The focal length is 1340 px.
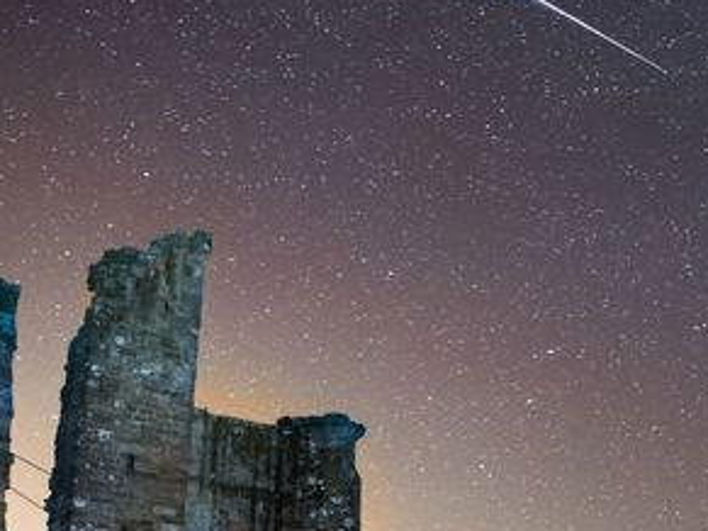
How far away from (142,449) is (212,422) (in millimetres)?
1906

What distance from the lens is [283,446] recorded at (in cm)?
2395

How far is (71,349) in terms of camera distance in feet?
70.2

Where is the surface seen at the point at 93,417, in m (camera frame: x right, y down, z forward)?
(-4.10, 2.40, 20.86)

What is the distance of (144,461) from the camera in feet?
69.8

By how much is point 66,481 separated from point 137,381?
2.07 m

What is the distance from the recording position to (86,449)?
20.6 meters

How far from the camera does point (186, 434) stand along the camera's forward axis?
72.3 ft

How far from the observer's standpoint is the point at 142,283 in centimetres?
2221

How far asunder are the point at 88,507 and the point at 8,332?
9.75 feet

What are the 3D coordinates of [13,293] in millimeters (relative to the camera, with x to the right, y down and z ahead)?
(-5318, 438, 20647)

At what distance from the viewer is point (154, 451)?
21.4 m

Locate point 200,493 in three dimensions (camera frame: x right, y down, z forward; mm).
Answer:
(-2586, 3849, 22468)

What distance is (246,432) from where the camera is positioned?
23492 millimetres

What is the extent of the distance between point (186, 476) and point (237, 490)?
1352 millimetres

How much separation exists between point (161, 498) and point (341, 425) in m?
4.38

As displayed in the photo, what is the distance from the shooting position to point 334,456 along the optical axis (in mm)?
24276

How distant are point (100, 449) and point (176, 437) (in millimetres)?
1514
